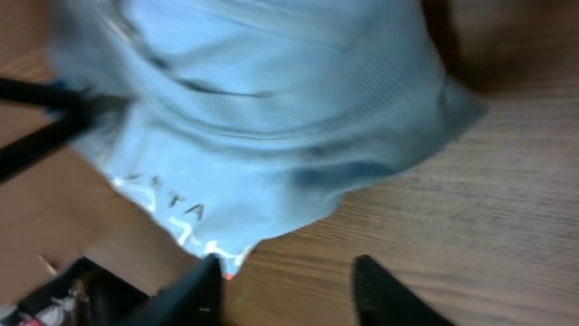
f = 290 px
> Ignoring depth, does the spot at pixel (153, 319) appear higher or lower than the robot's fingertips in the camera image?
The spot at pixel (153, 319) is lower in the camera image.
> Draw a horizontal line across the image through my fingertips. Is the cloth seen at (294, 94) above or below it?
The cloth seen at (294, 94) appears above the fingertips in the image.
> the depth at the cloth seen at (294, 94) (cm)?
Depth: 11.8 cm.
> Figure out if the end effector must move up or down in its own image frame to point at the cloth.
Nudge it up.
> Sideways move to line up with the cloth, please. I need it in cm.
Maybe 0.3 cm to the right.
